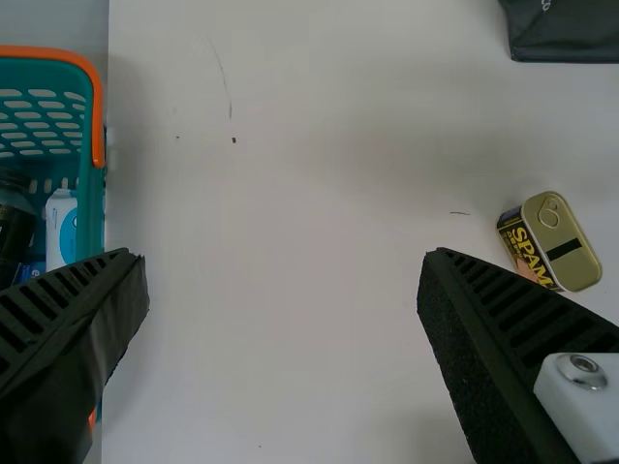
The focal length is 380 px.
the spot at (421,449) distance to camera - 35.6 centimeters
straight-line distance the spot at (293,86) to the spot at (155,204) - 20.0 centimeters
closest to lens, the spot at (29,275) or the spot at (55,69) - the spot at (55,69)
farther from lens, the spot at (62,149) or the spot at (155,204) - the spot at (62,149)
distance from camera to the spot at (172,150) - 39.1 centimeters
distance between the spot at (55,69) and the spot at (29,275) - 24.9 centimeters
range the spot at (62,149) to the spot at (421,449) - 53.8 centimeters
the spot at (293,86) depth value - 42.6 centimeters
